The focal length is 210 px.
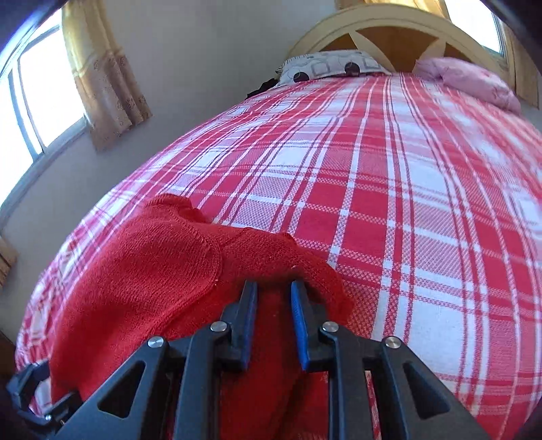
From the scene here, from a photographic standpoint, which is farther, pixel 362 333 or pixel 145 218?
pixel 145 218

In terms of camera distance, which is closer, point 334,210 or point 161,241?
point 161,241

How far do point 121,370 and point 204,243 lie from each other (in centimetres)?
9.2

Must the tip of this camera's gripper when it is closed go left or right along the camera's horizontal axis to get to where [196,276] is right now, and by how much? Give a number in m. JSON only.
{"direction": "left", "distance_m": 0.046}

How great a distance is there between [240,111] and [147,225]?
1.978 feet

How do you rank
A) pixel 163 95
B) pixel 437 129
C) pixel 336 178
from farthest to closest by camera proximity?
pixel 163 95 → pixel 437 129 → pixel 336 178

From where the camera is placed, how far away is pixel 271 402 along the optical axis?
0.08 m

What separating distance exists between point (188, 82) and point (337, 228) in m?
1.63

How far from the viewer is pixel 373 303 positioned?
11.3cm

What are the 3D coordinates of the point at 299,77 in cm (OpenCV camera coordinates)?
(13.1, -77.7, 82.2)

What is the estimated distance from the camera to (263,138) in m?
0.34

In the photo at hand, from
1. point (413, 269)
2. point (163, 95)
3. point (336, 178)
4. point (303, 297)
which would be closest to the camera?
point (303, 297)

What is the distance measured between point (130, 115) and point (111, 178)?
0.40 meters

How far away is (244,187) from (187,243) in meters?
0.13

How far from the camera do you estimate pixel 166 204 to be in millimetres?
190

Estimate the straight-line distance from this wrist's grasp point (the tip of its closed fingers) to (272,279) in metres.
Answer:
0.02

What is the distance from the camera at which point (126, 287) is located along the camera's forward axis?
110 mm

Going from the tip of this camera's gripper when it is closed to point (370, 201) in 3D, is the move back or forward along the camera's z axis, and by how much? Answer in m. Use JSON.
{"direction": "forward", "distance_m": 0.042}

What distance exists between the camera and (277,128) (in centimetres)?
35.9

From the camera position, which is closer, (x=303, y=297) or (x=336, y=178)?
(x=303, y=297)

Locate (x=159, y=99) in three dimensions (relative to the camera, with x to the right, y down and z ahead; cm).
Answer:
(-76.2, -89.9, 102.9)

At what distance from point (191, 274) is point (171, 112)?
148.6 centimetres

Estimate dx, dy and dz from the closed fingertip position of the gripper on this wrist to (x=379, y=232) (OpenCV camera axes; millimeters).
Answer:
(82, -37, 18)

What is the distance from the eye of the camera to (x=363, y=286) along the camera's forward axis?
123mm

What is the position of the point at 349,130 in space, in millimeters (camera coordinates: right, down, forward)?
(118, -160, 282)

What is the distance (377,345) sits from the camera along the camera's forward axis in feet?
0.23

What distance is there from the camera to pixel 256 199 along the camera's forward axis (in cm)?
21.5
